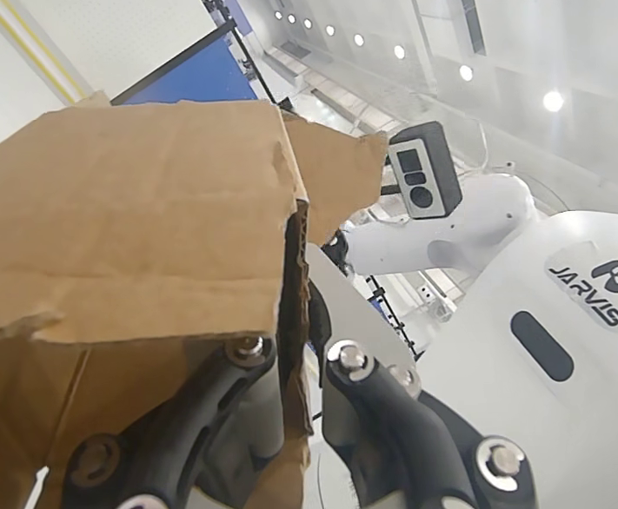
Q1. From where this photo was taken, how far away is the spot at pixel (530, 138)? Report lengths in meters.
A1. 5.46

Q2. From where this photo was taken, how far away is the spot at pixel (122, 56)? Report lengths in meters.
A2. 2.58

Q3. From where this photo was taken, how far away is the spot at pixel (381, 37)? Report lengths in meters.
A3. 6.66

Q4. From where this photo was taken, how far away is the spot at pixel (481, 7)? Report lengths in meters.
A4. 4.80

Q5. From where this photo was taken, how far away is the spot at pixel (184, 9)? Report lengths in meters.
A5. 2.51

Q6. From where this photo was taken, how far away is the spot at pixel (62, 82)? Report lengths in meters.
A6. 2.53

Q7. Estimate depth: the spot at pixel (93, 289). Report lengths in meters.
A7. 0.07

